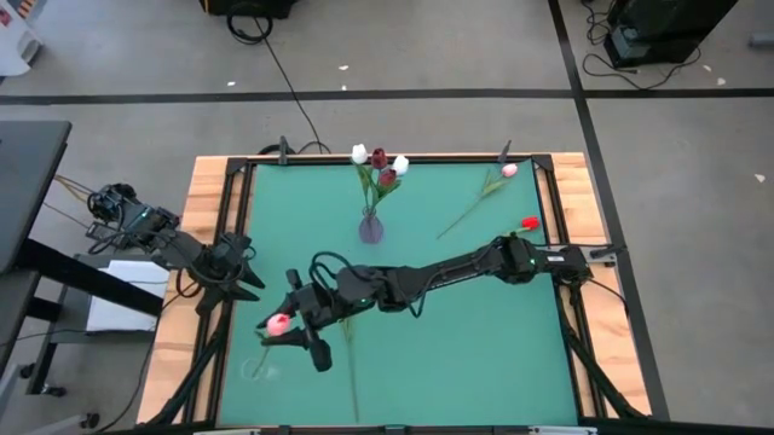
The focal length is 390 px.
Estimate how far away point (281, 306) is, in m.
0.672
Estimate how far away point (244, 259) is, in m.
0.809
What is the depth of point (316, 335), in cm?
65.5
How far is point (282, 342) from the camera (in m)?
0.647
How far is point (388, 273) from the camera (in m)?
0.702
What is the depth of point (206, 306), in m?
0.706
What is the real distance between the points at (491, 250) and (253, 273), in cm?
49.2
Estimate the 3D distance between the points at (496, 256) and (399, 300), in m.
0.190
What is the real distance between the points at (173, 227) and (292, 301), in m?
0.266
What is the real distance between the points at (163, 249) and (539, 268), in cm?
68.1
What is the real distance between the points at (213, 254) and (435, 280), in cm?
43.3
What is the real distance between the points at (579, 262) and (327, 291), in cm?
59.9
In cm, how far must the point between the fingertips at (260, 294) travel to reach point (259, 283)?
2.3
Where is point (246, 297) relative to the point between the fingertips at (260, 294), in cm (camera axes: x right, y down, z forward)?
-2.0, 0.1, -3.0
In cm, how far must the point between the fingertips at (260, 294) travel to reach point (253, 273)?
4.6
